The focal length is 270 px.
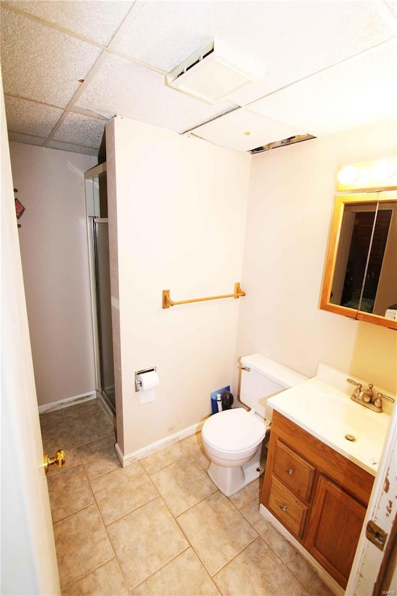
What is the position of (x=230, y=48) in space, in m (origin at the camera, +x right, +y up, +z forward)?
(0.11, 0.84, 0.90)

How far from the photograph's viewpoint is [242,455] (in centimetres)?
169

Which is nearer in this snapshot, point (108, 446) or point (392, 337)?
point (392, 337)

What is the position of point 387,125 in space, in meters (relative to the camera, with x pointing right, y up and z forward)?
(0.98, 0.89, 1.38)

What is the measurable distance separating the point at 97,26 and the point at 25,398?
111 cm

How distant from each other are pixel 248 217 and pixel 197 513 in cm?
217

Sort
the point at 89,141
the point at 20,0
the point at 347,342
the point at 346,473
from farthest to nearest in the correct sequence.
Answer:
the point at 89,141 > the point at 347,342 > the point at 346,473 > the point at 20,0

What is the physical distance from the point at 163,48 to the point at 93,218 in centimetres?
177

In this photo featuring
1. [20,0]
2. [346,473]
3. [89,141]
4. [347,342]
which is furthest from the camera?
[89,141]

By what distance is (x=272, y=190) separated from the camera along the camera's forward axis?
2.01 metres

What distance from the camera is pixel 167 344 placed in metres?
2.06

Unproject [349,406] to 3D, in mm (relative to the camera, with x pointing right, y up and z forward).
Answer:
(873, -626, 1540)

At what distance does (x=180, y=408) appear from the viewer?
2.28 meters

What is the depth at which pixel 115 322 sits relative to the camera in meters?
1.89

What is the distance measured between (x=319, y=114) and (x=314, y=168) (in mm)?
402

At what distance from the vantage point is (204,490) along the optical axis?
189 cm

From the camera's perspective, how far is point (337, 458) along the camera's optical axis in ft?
4.13

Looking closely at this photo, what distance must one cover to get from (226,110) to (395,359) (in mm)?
1592

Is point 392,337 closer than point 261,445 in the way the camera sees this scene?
Yes

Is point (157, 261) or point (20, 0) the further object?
point (157, 261)

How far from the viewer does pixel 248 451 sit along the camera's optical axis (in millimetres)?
1711

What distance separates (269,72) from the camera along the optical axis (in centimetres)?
102

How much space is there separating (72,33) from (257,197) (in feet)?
5.06
